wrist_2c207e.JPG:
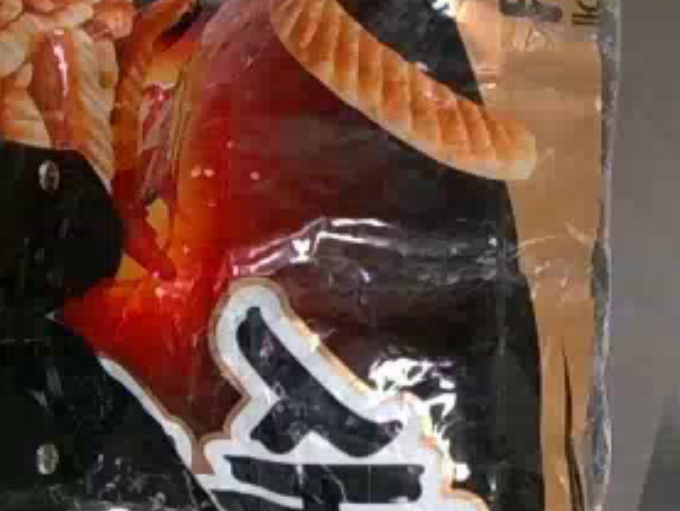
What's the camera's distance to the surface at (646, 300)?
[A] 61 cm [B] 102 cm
[B]

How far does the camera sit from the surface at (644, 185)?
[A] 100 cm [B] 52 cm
[A]

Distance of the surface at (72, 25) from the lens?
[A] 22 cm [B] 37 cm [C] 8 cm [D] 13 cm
[A]

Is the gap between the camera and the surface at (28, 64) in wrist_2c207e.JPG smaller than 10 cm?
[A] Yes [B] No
[B]

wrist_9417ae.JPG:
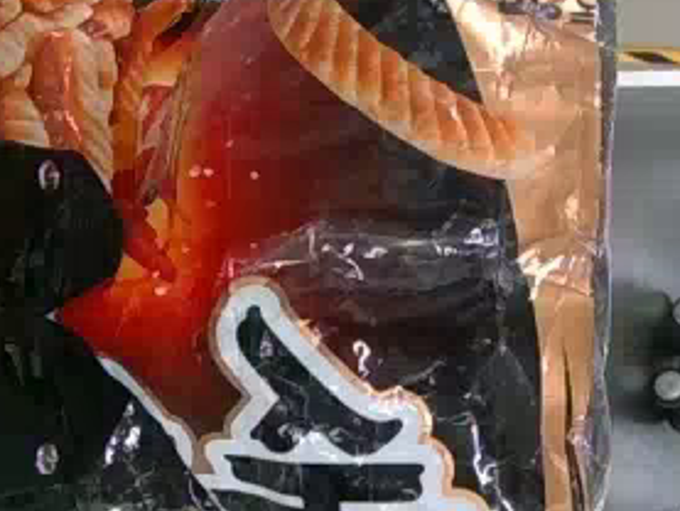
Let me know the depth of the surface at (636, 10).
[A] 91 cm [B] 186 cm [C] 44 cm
[B]

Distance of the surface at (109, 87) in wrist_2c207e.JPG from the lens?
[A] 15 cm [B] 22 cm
[B]

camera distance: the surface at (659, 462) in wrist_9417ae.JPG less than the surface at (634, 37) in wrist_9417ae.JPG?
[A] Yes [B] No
[B]

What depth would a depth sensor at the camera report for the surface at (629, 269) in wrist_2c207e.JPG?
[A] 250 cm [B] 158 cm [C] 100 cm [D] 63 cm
[C]

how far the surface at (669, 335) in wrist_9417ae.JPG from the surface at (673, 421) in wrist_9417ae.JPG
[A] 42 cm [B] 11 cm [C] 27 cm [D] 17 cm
[A]

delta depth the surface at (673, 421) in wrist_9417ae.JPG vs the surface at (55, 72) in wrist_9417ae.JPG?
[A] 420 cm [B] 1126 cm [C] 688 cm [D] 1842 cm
[A]

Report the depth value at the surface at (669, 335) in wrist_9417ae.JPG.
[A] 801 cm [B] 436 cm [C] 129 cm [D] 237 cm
[B]

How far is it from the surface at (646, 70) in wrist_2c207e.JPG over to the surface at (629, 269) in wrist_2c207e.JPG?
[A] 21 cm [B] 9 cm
[A]

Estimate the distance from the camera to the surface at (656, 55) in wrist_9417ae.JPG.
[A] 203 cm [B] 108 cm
[A]

